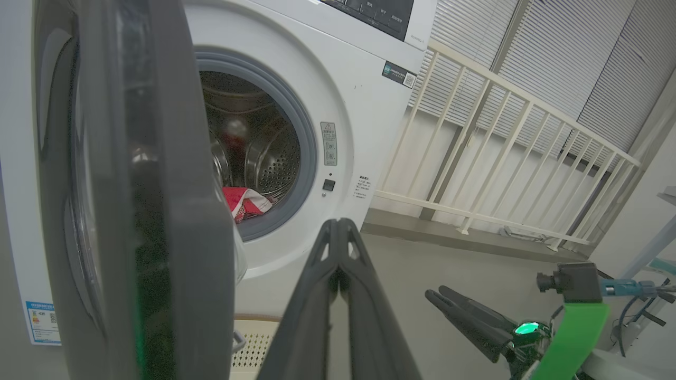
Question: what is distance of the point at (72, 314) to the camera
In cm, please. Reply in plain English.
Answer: Around 30.9 cm.

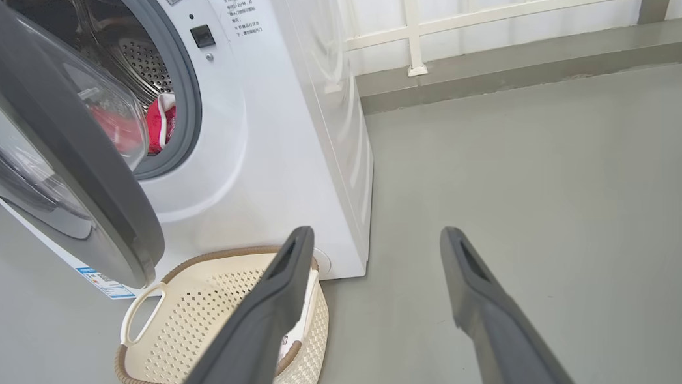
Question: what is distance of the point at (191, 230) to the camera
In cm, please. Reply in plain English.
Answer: Around 59.1 cm.

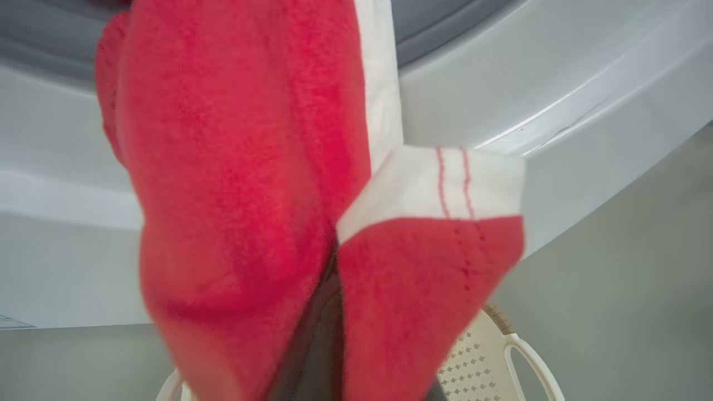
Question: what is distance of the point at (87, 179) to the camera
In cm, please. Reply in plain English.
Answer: Around 18.1 cm.

